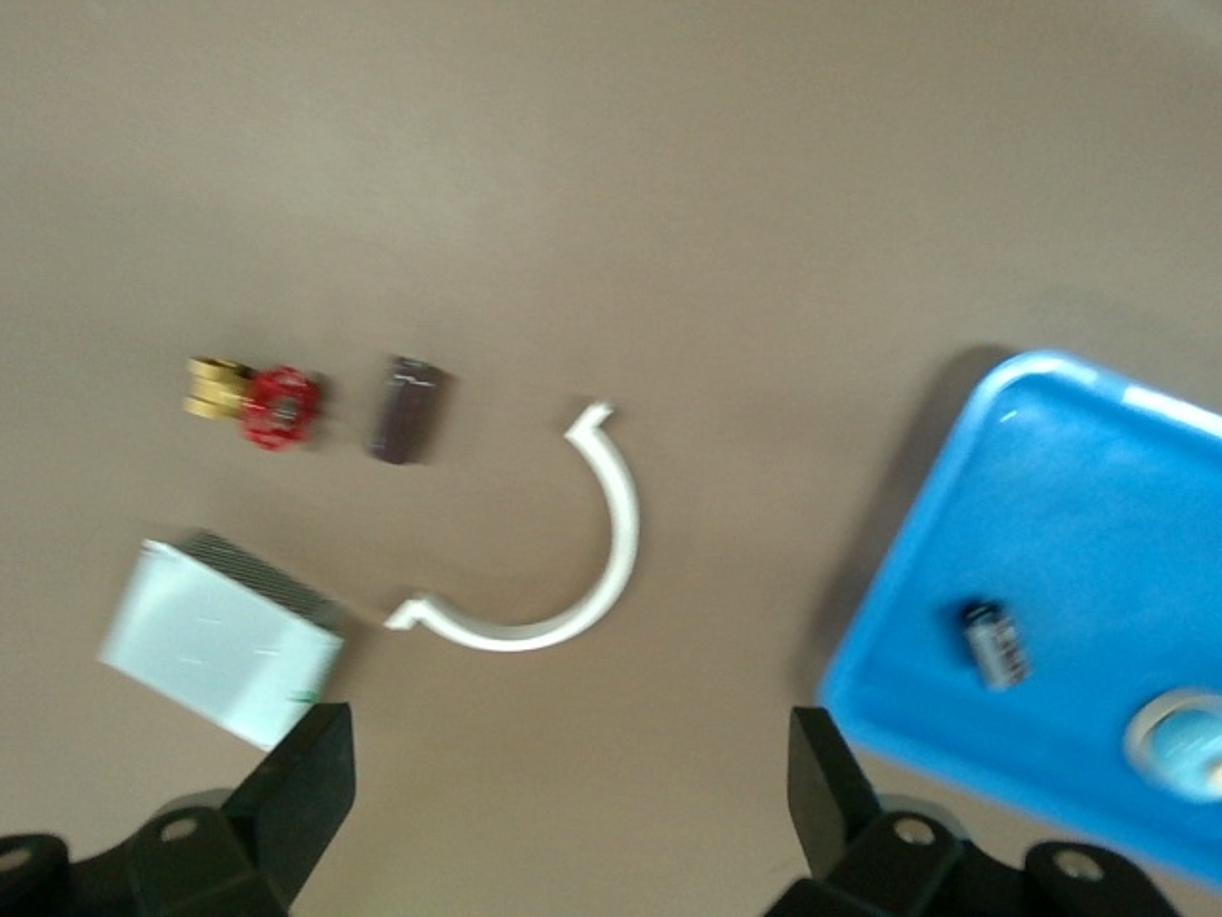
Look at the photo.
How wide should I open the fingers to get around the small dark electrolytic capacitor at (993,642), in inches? about 1.2 in
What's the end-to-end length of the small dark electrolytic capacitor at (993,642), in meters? about 0.055 m
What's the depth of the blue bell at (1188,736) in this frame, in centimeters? about 45.5 cm
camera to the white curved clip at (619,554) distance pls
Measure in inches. about 17.8 in
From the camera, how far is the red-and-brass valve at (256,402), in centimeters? about 42.8 cm
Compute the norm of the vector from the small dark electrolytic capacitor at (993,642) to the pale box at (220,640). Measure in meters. about 0.485 m
